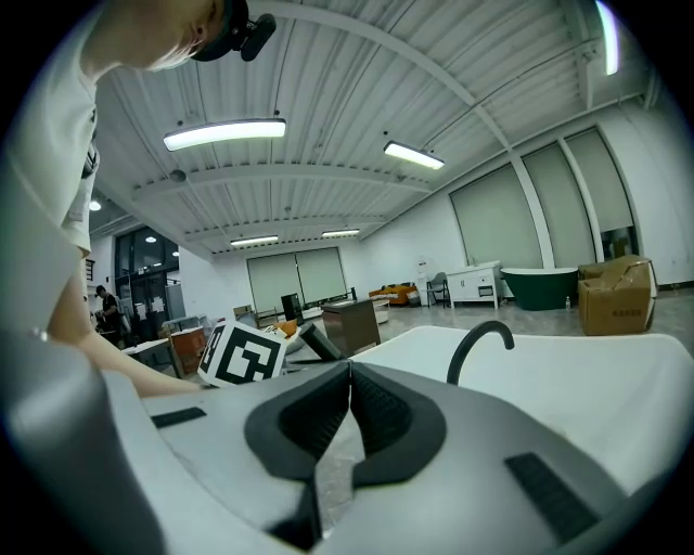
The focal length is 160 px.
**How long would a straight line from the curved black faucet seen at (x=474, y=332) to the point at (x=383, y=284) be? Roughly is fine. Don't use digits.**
five hundred seventy-two centimetres

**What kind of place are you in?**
I'm indoors in a large, open room with white walls and a ribbed ceiling.

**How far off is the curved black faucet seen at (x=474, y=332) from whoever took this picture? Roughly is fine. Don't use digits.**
twenty-seven centimetres

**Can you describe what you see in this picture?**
A gripper's jaws are in the foreground beside a white basin with a curved dark spout, with a person leaning in at the left and a large room with furniture and boxes behind.

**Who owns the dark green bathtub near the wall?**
I can't tell who owns it from a photo.

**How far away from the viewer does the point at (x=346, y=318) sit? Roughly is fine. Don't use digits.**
one hundred eighty-six centimetres

